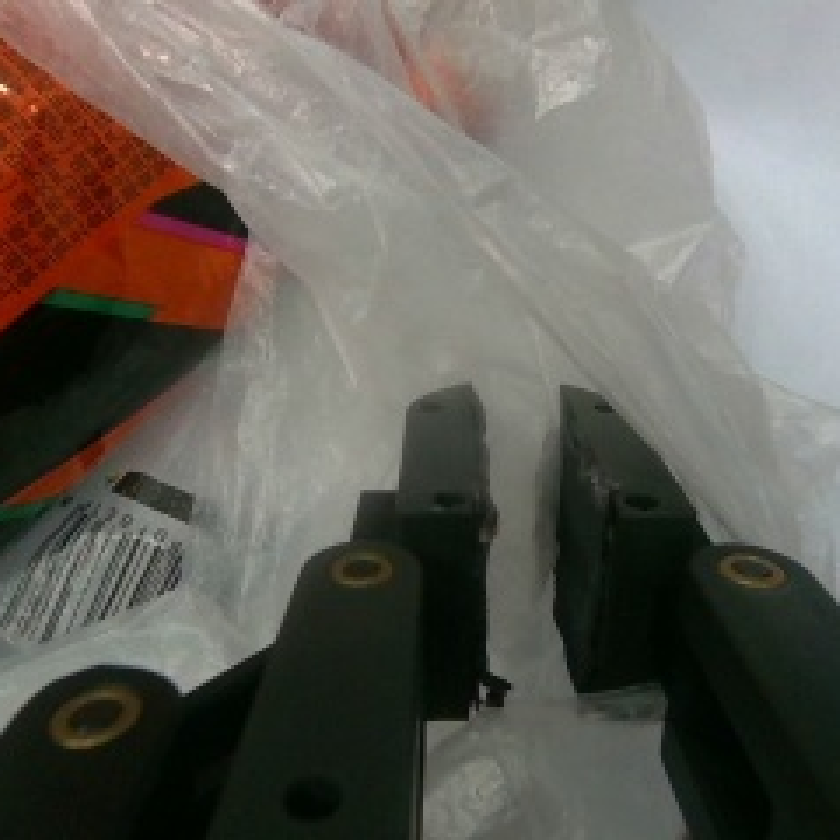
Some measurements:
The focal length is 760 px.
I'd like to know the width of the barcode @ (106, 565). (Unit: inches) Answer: 0.6 in.
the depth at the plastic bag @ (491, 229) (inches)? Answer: 4.8 in.
